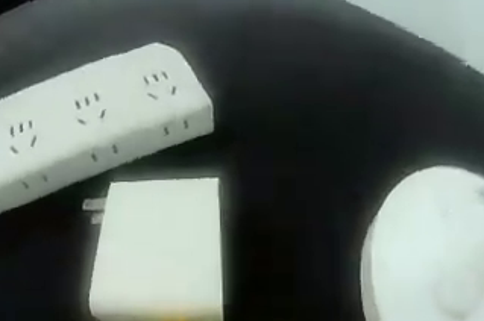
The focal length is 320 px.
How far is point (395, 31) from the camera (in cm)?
32.4
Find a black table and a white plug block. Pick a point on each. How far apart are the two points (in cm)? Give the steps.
Black table: pixel (352, 93), depth ≈ 22.9 cm
White plug block: pixel (157, 250), depth ≈ 12.6 cm
Gap in the image plane ≈ 17.1 cm
Depth gap = 22.9 - 12.6 = 10.3 cm
Straight-line distance = sqrt(gap in the image plane^2 + depth gap^2) = sqrt(17.1^2 + 10.3^2) = 20.0 cm
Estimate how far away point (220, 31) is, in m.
0.310
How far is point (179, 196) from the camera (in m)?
0.141
